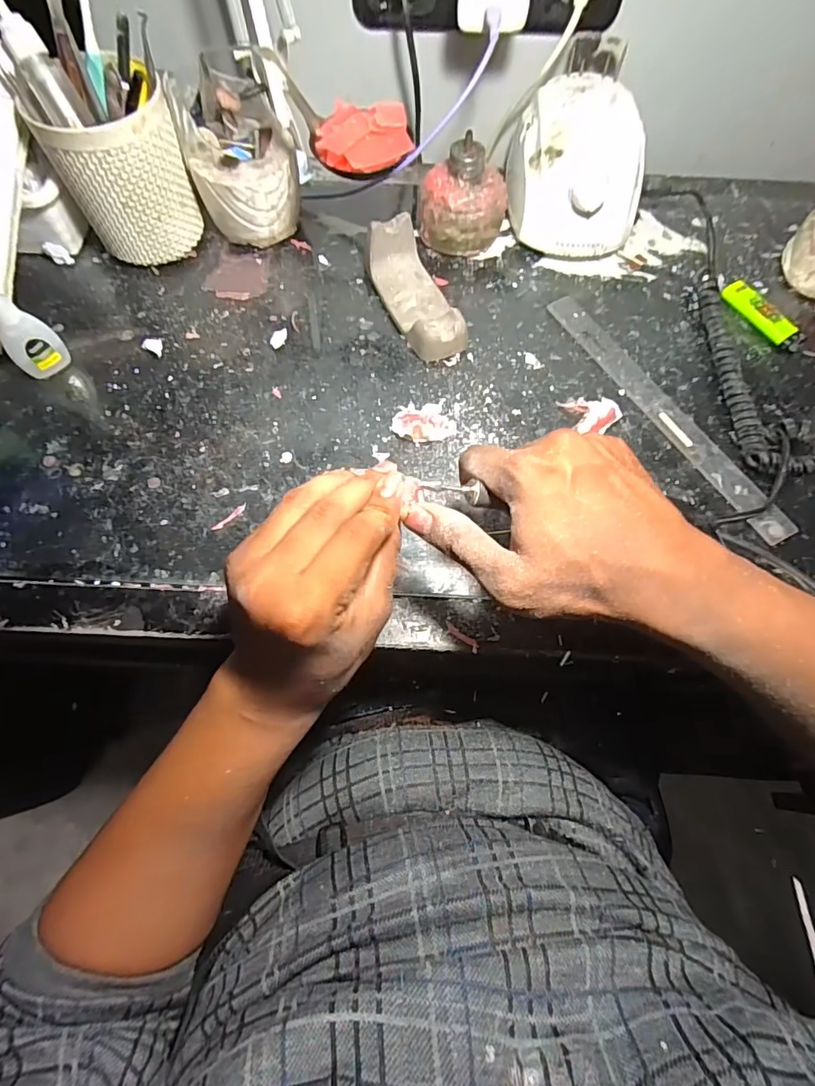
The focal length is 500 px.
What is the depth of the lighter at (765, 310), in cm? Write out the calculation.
Edges: (726, 285), (797, 346)
Real span ≈ 8.2 cm
Span in the image = √((797 - 726)² + (346 - 285)²) = 94 px
Depth = focal length · real span / span in the image = 500 · 8.2 / 94 = 43.6 cm
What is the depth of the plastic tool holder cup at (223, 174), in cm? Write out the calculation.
Edges: (201, 54), (279, 243)
Real span ≈ 17.3 cm
Span in the image = √((279 - 201)² + (243 - 54)²) = 204 px
Depth = focal length · real span / span in the image = 500 · 17.3 / 204 = 42.4 cm
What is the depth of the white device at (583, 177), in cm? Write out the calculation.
Edges: (575, 73), (575, 260)
Real span ≈ 16.7 cm
Span in the image = 260 - 73 = 187 px
Depth = focal length · real span / span in the image = 500 · 16.7 / 187 = 44.7 cm
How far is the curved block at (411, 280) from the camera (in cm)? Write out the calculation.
Edges: (374, 221), (447, 359)
Real span ≈ 13.0 cm
Span in the image = √((447 - 374)² + (359 - 221)²) = 156 px
Depth = focal length · real span / span in the image = 500 · 13.0 / 156 = 41.7 cm
